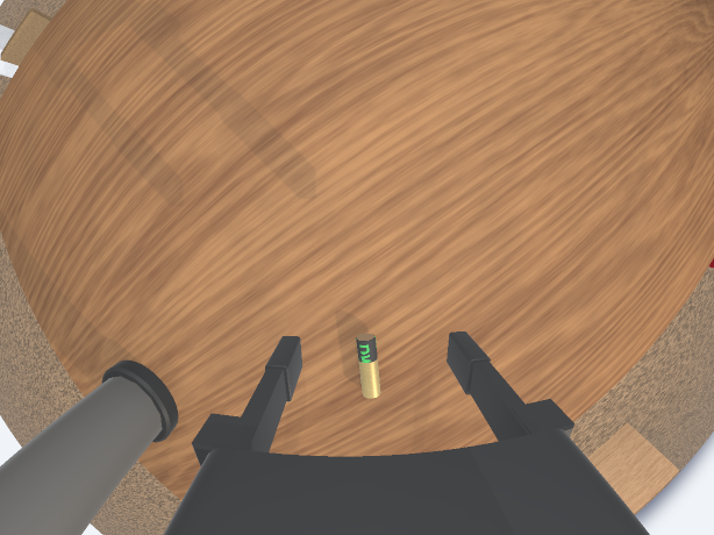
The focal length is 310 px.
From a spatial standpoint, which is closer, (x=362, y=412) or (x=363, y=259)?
(x=363, y=259)

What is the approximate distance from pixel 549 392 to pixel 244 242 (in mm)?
302

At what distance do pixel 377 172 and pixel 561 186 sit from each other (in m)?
0.15

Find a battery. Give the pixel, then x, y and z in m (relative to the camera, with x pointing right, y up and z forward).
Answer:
(369, 365), at (0.009, -0.071, 0.216)

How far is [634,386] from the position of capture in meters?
1.30

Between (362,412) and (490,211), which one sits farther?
(362,412)

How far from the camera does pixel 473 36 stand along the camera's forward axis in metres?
0.18

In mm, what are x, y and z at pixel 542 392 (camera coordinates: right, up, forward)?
(176, -119, 239)

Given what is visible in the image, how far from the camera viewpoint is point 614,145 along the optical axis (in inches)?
7.77

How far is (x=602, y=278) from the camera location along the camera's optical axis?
0.720 ft

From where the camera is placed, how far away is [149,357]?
0.23 metres

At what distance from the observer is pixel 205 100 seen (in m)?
0.19

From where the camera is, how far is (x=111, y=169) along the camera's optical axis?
20.2cm

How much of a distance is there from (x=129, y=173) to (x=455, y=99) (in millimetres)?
270

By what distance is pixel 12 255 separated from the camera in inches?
8.48

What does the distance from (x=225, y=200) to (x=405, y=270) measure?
0.464 ft

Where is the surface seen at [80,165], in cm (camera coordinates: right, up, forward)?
(-26.6, 9.7, 20.0)
